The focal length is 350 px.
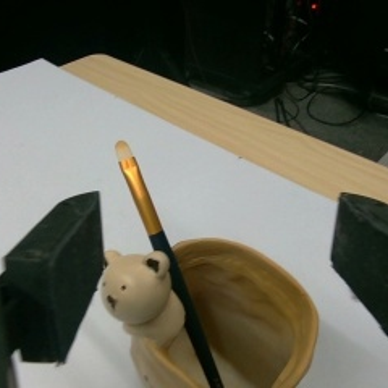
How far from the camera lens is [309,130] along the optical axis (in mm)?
1504

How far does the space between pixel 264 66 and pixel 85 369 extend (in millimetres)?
1559

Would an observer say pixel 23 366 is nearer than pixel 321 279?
Yes

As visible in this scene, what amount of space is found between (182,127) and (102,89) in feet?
0.53

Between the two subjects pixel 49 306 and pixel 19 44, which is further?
pixel 19 44

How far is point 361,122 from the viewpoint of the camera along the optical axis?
1.53 metres

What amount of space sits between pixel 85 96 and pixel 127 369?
35.5 centimetres

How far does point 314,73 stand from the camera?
188.1 cm

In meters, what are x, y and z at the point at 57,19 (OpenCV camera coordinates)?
(-0.416, -0.530, 1.057)

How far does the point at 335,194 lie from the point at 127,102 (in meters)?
0.26

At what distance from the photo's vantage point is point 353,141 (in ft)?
4.70

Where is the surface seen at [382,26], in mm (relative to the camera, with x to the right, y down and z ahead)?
(863, -768, 1610)

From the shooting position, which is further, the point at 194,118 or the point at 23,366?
the point at 194,118

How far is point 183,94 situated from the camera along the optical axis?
1.577 feet

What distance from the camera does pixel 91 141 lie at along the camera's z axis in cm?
37.5

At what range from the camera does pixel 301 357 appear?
12.8cm

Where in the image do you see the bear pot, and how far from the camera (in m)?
(235, 316), 0.192 m

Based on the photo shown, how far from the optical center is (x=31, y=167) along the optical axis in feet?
1.14
